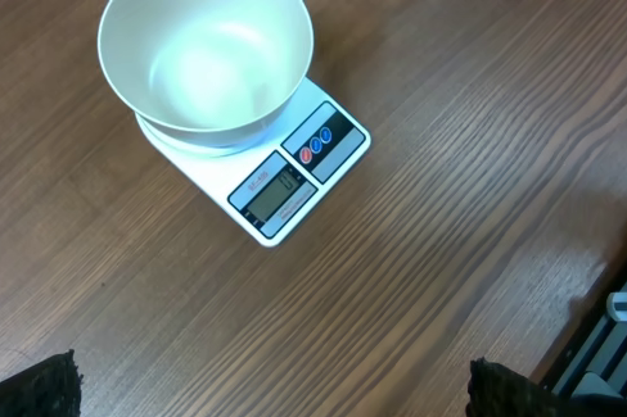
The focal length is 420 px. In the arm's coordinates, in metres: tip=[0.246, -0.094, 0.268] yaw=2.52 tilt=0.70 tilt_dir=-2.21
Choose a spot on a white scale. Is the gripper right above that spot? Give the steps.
White scale: at (265, 180)
Going straight down, the gripper lands at: (274, 345)
Gap right in the picture ≈ -0.011 m
Gap up in the picture ≈ 0.147 m
Picture right, in the arm's axes = (cos(yaw), sin(yaw)) = (cos(2.52), sin(2.52)) = (-0.813, 0.582)
Picture up, in the arm's axes = (-sin(yaw), cos(yaw)) = (-0.582, -0.813)
Move = gap right × picture right + gap up × picture up = -0.011 × (-0.813, 0.582) + 0.147 × (-0.582, -0.813) = (-0.077, -0.126) m
New position = tip + move = (0.246, -0.094) + (-0.077, -0.126) = (0.169, -0.220) m
Distance to move = √((-0.077)² + (-0.126)²) = 0.148 m
Lined up (within 0.02 m)? 0.148 ≥ 0.02, so no
